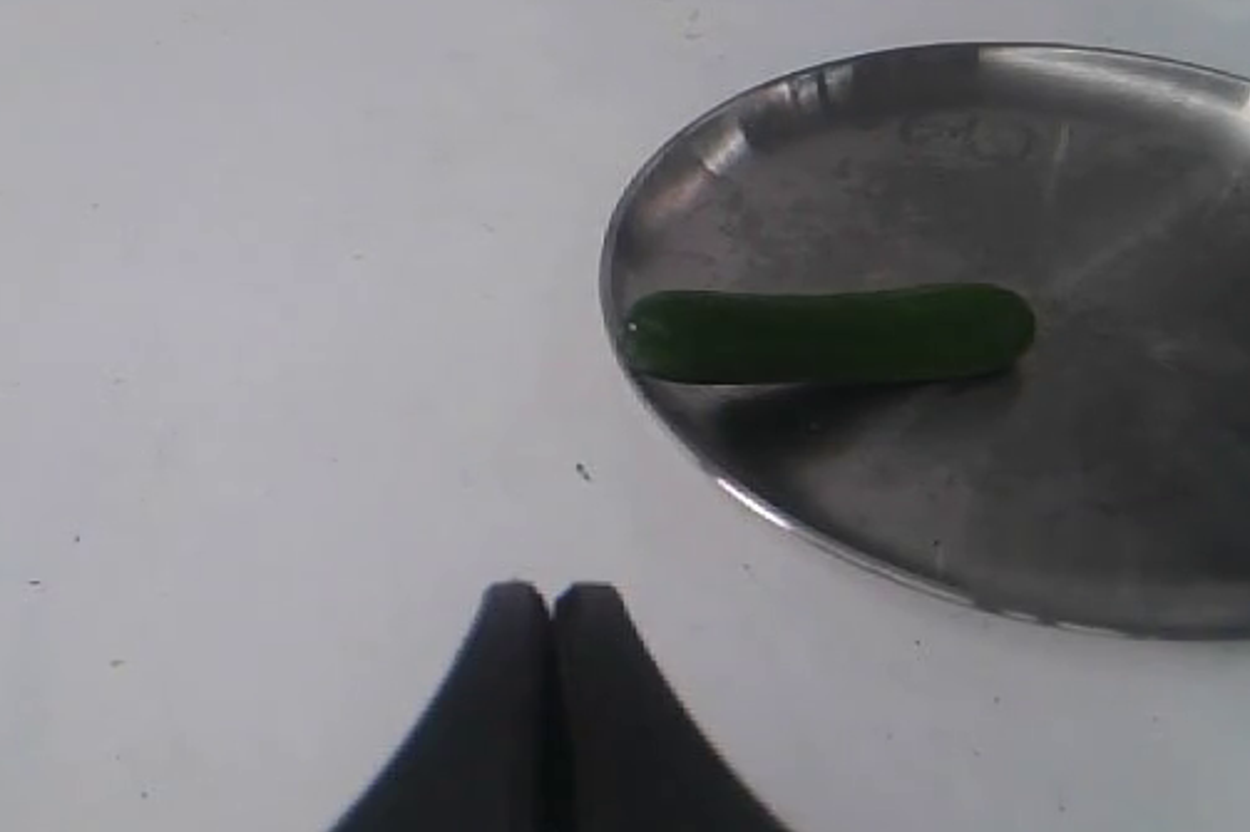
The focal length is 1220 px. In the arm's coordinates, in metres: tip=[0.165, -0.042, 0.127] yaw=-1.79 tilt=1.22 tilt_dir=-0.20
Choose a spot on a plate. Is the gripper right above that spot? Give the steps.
Plate: pixel (1134, 453)
Going straight down, the gripper lands: below the picture
Offset right in the picture ≈ 0.140 m
Offset up in the picture ≈ 0.143 m
Picture right, in the arm's axes = (cos(yaw), sin(yaw)) = (cos(-1.79), sin(-1.79)) = (-0.217, -0.976)
Picture up, in the arm's axes = (-sin(yaw), cos(yaw)) = (0.976, -0.217)
Move = offset right × picture right + offset up × picture up = 0.140 × (-0.217, -0.976) + 0.143 × (0.976, -0.217) = (0.109, -0.168) m
Goal = tip + move = (0.165, -0.042) + (0.109, -0.168) = (0.274, -0.210) m
Distance to move = √(0.109² + (-0.168)²) = 0.200 m
Lined up (within 0.02 m)? 0.200 ≥ 0.02, so no
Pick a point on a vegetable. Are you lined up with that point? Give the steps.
Vegetable: pixel (833, 334)
Going straight down, the gripper lands: below the picture
Offset right in the picture ≈ 0.072 m
Offset up in the picture ≈ 0.173 m
Picture right, in the arm's axes = (cos(yaw), sin(yaw)) = (cos(-1.79), sin(-1.79)) = (-0.217, -0.976)
Picture up, in the arm's axes = (-sin(yaw), cos(yaw)) = (0.976, -0.217)
Move = offset right × picture right + offset up × picture up = 0.072 × (-0.217, -0.976) + 0.173 × (0.976, -0.217) = (0.153, -0.108) m
Goal = tip + move = (0.165, -0.042) + (0.153, -0.108) = (0.318, -0.150) m
Distance to move = √(0.153² + (-0.108)²) = 0.187 m
Lined up (within 0.02 m)? 0.187 ≥ 0.02, so no
